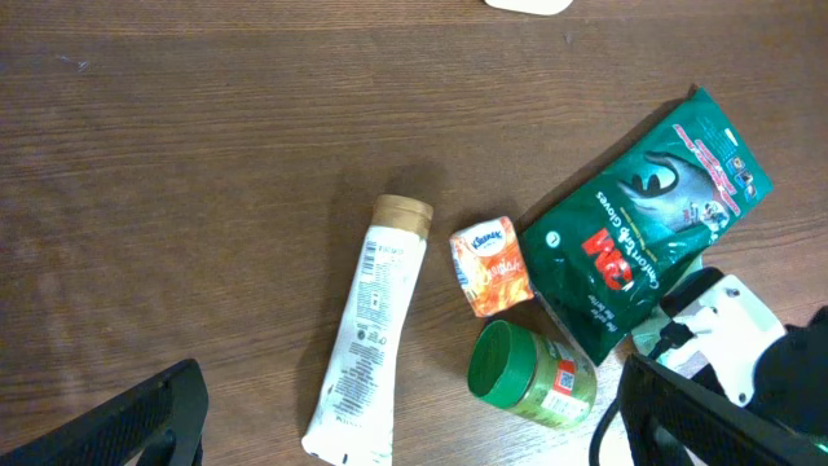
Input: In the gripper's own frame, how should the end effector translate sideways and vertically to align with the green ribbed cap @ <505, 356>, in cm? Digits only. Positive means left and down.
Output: (-6.9, 15.1)
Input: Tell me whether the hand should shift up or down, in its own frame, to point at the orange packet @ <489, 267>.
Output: down
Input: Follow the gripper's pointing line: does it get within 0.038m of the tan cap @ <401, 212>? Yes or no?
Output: no
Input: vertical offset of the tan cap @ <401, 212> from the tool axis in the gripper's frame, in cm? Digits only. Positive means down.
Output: 5.5
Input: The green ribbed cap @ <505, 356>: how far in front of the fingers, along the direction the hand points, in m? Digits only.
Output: 0.174
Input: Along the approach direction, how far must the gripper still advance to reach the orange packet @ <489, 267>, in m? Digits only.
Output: 0.234
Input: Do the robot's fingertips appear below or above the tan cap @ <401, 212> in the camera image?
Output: below
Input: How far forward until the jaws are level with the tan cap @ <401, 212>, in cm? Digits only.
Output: 22.6
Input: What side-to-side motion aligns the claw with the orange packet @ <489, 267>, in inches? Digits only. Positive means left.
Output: -2.5
